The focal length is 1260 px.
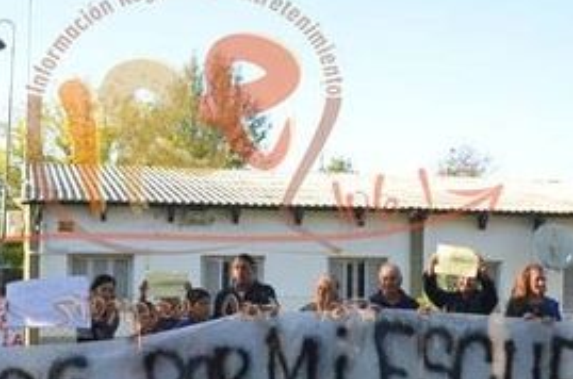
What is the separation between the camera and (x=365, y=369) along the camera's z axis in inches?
409

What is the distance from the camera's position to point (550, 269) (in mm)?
30990

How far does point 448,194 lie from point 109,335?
932 inches

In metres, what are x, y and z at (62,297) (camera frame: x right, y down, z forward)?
(-2.70, 1.29, 15.03)

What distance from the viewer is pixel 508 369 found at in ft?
35.4

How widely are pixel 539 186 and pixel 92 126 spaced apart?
1418cm

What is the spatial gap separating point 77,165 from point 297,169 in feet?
19.2

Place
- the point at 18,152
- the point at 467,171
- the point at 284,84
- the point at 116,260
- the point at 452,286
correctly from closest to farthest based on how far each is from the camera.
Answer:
the point at 452,286
the point at 284,84
the point at 116,260
the point at 18,152
the point at 467,171

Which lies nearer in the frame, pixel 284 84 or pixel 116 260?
pixel 284 84

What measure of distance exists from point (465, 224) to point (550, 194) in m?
5.03

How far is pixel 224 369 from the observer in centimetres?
1014

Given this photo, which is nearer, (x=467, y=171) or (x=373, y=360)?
(x=373, y=360)

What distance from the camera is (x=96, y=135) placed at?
32535 millimetres

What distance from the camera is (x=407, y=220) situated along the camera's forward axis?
3127 cm

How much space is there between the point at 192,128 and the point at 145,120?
1.21 metres

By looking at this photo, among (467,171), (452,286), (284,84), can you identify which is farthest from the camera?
(467,171)

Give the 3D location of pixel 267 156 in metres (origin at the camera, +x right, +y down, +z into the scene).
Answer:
(-0.52, -0.88, 34.02)

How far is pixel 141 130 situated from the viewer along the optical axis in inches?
1226

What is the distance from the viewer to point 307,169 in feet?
114

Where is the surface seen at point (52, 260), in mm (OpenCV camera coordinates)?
(-5358, 1623, 28529)

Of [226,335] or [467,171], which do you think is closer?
[226,335]

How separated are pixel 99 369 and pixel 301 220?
20.6 metres

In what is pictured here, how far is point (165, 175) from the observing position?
103ft
